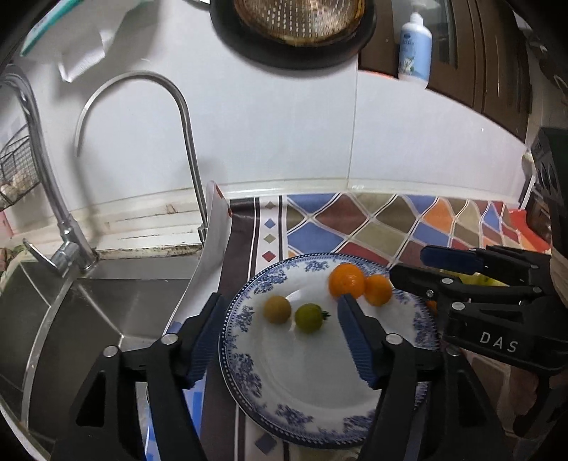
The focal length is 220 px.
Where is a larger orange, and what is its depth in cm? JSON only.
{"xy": [346, 279], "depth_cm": 21.3}
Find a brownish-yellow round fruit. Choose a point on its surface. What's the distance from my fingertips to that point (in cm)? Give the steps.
Where the fingertips would meet: at (280, 297), depth: about 13.1 cm
Brownish-yellow round fruit: at (277, 311), depth: about 20.2 cm
Ahead = object depth - fingertip depth = 20.2 - 13.1 = 7.1 cm
Right of the fingertips: about -0.4 cm
Down from the fingertips: about 3.2 cm
Distance = sqrt(ahead^2 + right^2 + down^2) = sqrt(7.1^2 + (-0.4)^2 + 3.2^2) = 7.8 cm
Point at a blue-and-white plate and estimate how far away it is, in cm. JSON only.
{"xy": [298, 384], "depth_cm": 15.7}
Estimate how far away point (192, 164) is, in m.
0.221
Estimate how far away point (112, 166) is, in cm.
28.7
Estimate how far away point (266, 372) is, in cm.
16.4
